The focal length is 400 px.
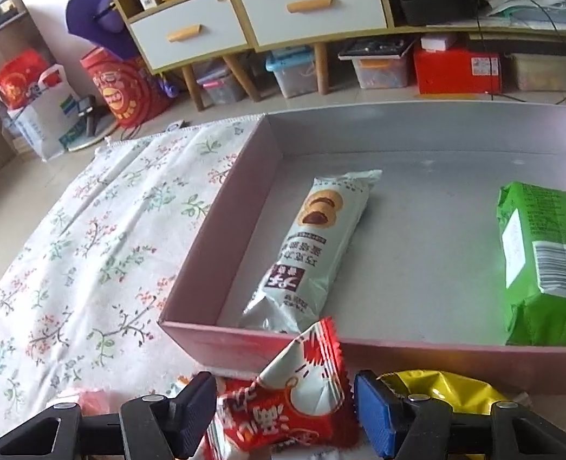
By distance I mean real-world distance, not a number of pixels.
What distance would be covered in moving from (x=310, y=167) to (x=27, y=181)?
174.7cm

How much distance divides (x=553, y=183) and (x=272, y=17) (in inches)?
36.72

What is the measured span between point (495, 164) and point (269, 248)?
177mm

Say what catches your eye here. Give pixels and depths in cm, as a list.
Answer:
- pink box (425, 212): 25.3 cm
- red snack packet (285, 410): 12.5 cm
- cabinet (339, 6): 89.7 cm

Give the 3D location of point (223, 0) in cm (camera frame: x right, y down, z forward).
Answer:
(-15.8, -62.8, 96.7)

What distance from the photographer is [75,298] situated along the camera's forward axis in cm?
30.0

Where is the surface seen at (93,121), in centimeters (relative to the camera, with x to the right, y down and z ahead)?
(-78.8, -47.7, 152.9)

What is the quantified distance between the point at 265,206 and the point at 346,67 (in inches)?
37.85

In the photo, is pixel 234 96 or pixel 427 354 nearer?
pixel 427 354

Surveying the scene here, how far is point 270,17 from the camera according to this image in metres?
0.975

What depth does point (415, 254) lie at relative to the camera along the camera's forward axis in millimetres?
231

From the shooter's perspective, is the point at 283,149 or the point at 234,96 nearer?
the point at 283,149

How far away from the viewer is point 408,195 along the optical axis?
0.878 ft

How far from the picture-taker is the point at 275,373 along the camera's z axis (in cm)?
12.8

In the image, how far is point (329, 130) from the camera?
309mm

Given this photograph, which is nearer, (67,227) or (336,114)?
(336,114)

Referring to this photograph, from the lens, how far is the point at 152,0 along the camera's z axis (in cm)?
104.0

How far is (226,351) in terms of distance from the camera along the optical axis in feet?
0.631
